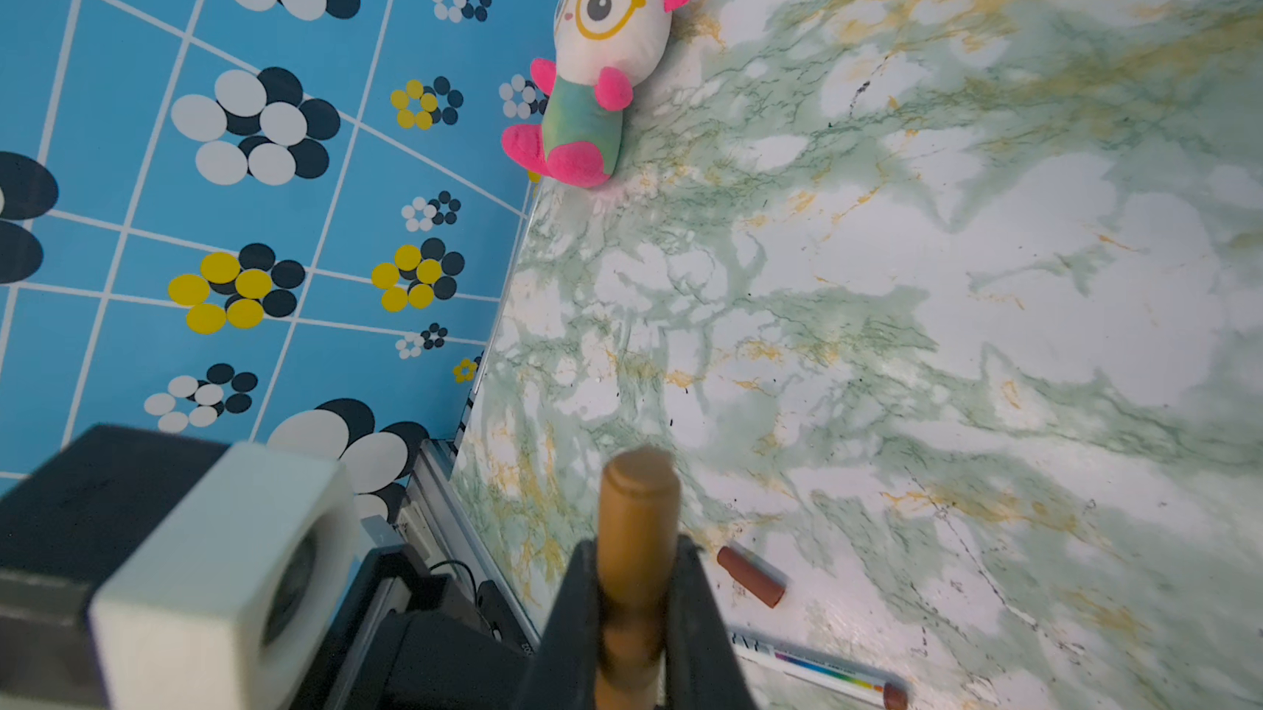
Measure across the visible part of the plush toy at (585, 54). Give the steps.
Real size ~ 7.9 cm
Endpoints: (555, 41), (641, 80)
Apparent size = sqrt((641 - 555)**2 + (80 - 41)**2) = 94 px
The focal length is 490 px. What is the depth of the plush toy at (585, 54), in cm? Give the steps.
Depth = focal length * real size / apparent size = 490 * 7.9 / 94 = 41.2 cm
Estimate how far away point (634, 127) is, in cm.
44.1
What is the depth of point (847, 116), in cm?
30.2
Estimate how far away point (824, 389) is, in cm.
28.2
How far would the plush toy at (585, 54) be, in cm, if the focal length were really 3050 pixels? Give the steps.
Depth = focal length * real size / apparent size = 3050 * 7.9 / 94 = 256.3 cm
